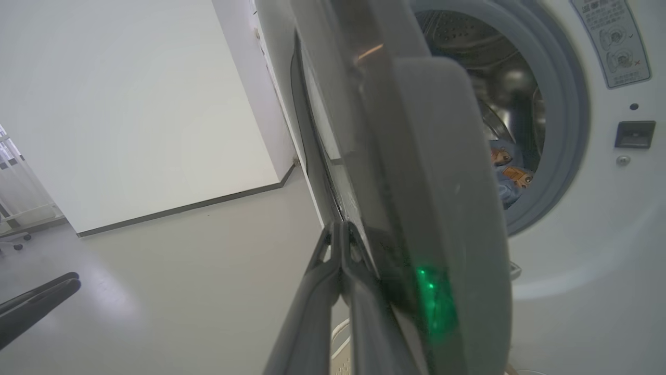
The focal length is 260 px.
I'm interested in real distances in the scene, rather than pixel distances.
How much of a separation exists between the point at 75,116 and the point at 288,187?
1349 mm

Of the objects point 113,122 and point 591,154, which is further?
point 113,122

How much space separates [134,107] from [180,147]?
0.320 meters

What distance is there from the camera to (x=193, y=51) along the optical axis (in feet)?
4.410

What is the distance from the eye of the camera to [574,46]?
0.199 m

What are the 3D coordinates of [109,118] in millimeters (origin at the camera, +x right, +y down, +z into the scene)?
(-1339, -540, 1513)

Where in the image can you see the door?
(447, 182)

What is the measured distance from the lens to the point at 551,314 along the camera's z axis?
305mm

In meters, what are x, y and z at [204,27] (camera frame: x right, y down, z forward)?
(-0.646, -0.930, 1.295)

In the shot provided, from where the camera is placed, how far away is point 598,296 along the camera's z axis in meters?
0.255

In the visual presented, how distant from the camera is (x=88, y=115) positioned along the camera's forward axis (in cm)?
149.7

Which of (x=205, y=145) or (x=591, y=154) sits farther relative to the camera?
(x=205, y=145)

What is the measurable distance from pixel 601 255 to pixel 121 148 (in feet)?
7.037

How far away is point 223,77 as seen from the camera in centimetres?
142.0

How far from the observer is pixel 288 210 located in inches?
58.37

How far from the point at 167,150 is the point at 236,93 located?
59.2 cm

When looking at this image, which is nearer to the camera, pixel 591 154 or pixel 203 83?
pixel 591 154

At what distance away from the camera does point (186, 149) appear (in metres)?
1.620
